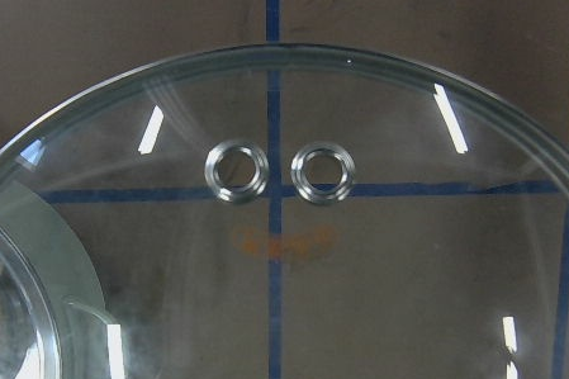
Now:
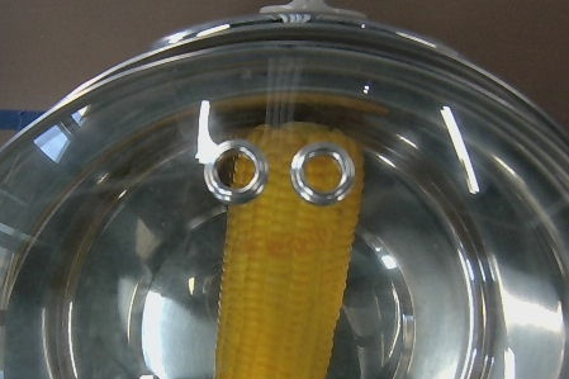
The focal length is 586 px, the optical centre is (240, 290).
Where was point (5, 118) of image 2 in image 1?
out of view
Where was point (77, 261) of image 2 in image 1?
out of view
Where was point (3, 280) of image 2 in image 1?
out of view
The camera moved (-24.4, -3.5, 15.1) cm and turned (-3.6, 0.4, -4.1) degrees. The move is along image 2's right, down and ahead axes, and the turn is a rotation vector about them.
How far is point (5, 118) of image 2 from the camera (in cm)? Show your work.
In image 1: out of view, so can't triangulate
Depth by eye ≈ 29.7 cm
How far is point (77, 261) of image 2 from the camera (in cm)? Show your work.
In image 1: out of view, so can't triangulate
Depth by eye ≈ 23.2 cm
